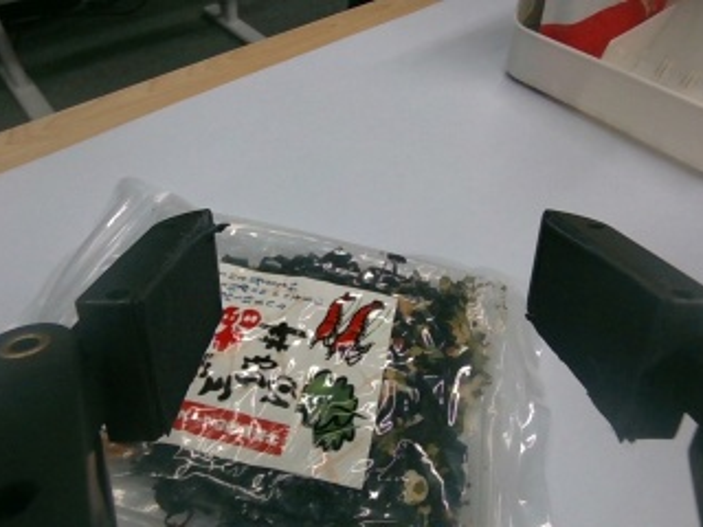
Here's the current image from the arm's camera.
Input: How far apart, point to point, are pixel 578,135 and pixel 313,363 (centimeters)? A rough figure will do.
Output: Just about 32 cm.
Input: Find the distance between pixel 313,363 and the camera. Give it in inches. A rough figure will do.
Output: The depth is 9 in.
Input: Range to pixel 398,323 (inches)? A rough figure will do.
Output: 10 in from the camera.
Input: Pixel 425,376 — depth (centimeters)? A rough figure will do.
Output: That's 22 cm.
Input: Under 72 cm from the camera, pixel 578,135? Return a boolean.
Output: True
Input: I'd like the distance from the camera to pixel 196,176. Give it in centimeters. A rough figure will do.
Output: Its depth is about 33 cm.
